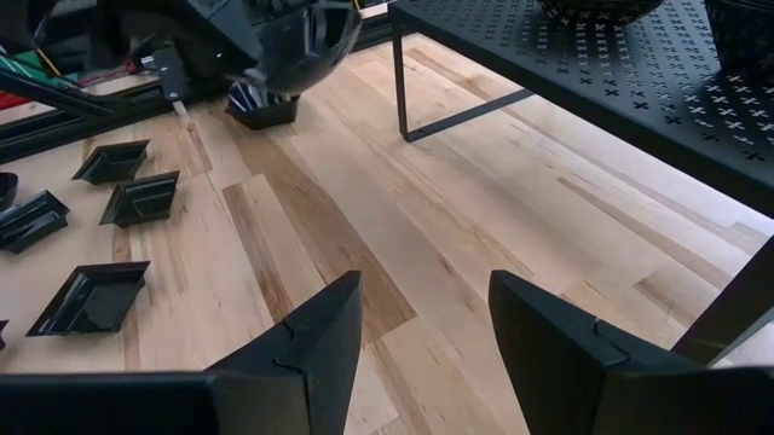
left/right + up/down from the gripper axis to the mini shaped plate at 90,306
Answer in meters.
0.245m left / 0.108m down
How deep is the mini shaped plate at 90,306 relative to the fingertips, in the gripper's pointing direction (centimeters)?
roughly 15.7cm
